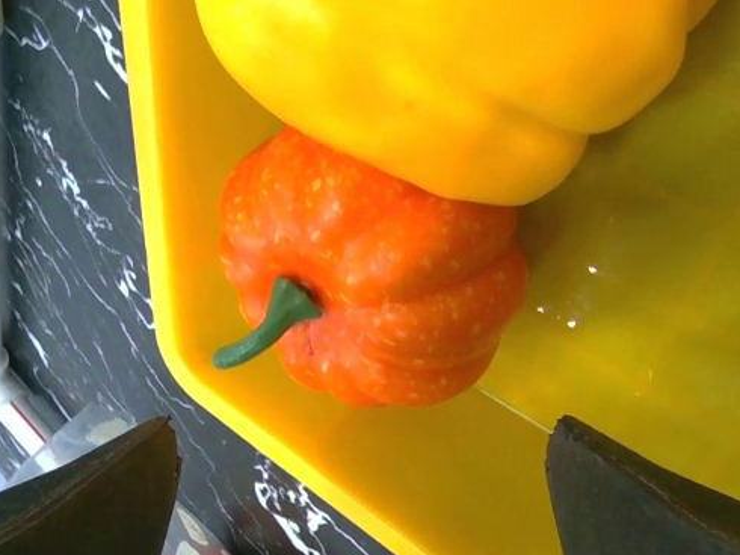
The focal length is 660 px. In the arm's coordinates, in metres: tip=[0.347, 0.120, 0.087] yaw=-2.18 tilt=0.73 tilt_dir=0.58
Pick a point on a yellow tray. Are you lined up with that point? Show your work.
Yellow tray: at (624, 348)
Spot straight below the gripper: (385, 381)
Offset right in the picture ≈ 0.039 m
Offset up in the picture ≈ -0.001 m
Picture right, in the arm's axes = (cos(yaw), sin(yaw)) = (cos(-2.18), sin(-2.18)) = (-0.572, -0.820)
Picture up, in the arm's axes = (-sin(yaw), cos(yaw)) = (0.820, -0.572)
Move = offset right × picture right + offset up × picture up = 0.039 × (-0.572, -0.820) + (-0.001) × (0.820, -0.572) = (-0.023, -0.031) m
Goal = tip + move = (0.347, 0.120) + (-0.023, -0.031) = (0.324, 0.089) m
Length of the move = √((-0.023)² + (-0.031)²) = 0.039 m
Lined up (within 0.02 m)? 0.039 ≥ 0.02, so no
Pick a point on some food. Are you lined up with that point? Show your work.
Food: at (375, 268)
Spot straight below the gripper: (385, 381)
Offset right in the picture ≈ -0.002 m
Offset up in the picture ≈ 0.031 m
Picture right, in the arm's axes = (cos(yaw), sin(yaw)) = (cos(-2.18), sin(-2.18)) = (-0.572, -0.820)
Picture up, in the arm's axes = (-sin(yaw), cos(yaw)) = (0.820, -0.572)
Move = offset right × picture right + offset up × picture up = -0.002 × (-0.572, -0.820) + 0.031 × (0.820, -0.572) = (0.027, -0.016) m
Goal = tip + move = (0.347, 0.120) + (0.027, -0.016) = (0.374, 0.104) m
Length of the move = √(0.027² + (-0.016)²) = 0.031 m
Lined up (within 0.02 m)? 0.031 ≥ 0.02, so no
